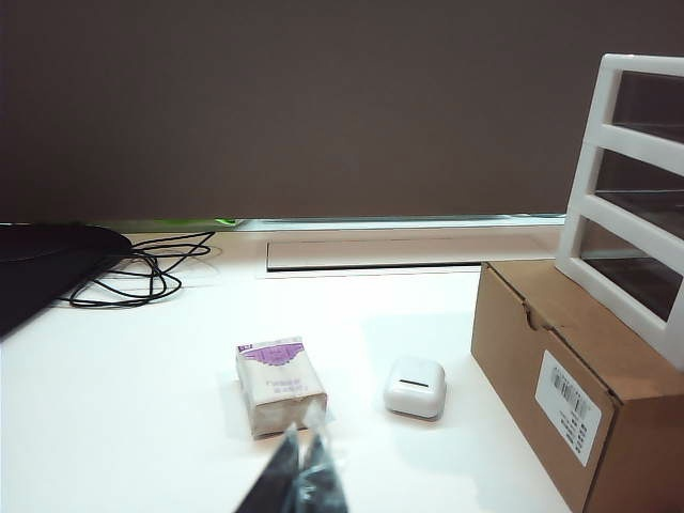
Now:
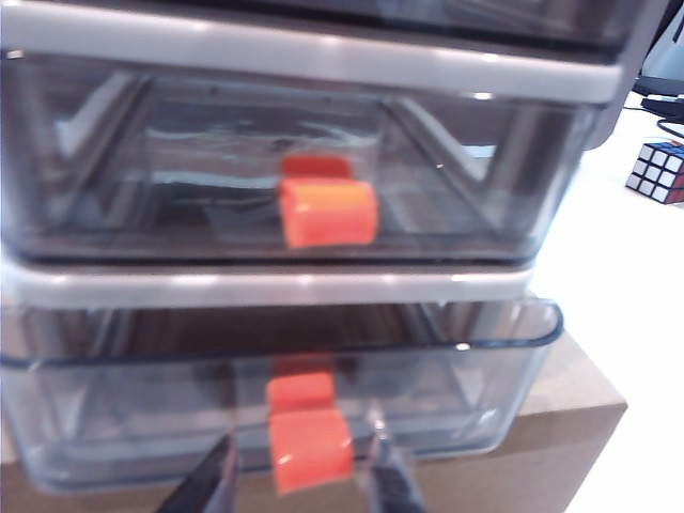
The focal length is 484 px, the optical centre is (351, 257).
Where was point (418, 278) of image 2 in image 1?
out of view
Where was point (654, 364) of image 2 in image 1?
out of view
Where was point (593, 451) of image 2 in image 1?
out of view
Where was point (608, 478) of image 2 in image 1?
out of view
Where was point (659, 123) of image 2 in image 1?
out of view
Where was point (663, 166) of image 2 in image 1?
out of view
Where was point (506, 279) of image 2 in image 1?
out of view
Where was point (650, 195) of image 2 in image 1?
out of view
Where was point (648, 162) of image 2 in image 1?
out of view
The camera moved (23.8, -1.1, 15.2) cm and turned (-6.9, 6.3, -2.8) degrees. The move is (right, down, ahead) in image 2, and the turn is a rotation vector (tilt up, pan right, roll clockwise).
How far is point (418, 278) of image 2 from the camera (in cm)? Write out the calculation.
In image 1: out of view, so can't triangulate
Estimated depth ≈ 12.6 cm
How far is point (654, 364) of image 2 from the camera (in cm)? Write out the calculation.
In image 1: out of view, so can't triangulate
Estimated depth ≈ 33.6 cm
